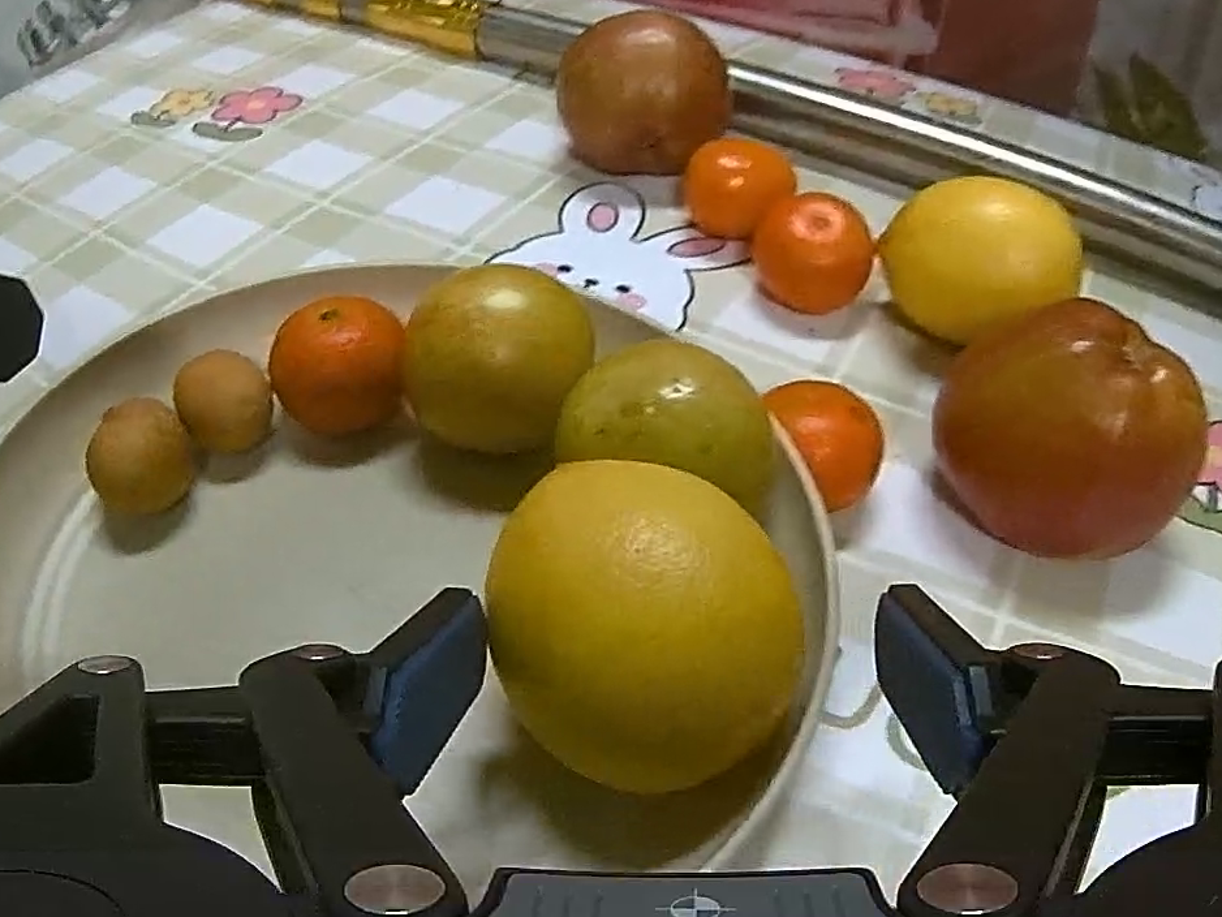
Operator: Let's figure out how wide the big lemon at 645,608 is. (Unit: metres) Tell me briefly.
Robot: Approximately 0.053m.
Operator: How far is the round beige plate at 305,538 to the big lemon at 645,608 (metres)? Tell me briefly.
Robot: Approximately 0.113m.
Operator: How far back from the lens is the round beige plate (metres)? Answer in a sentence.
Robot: I'd estimate 0.214m.
